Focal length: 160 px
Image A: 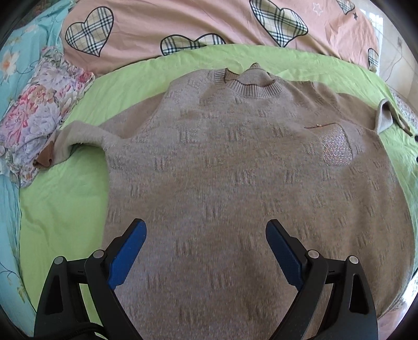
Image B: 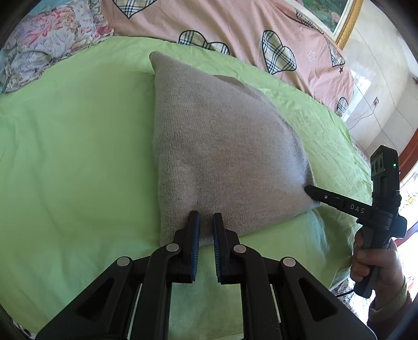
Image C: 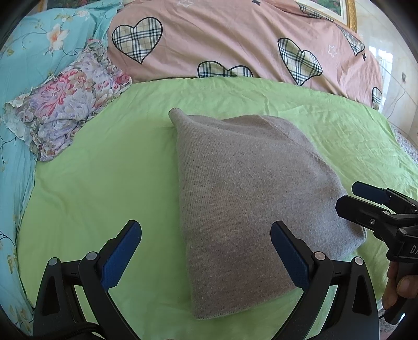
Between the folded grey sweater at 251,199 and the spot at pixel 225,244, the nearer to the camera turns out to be the spot at pixel 225,244.
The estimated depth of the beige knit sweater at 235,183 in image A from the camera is 6.9 inches.
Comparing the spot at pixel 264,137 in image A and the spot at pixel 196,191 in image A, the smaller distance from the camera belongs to the spot at pixel 196,191 in image A.
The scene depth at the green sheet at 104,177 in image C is 9.2 inches.
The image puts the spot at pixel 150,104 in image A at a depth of 11.0 inches.
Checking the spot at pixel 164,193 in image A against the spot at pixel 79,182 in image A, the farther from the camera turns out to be the spot at pixel 79,182 in image A.
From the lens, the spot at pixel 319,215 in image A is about 6.0 inches away.
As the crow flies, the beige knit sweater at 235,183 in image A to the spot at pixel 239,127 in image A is 3.4 inches.
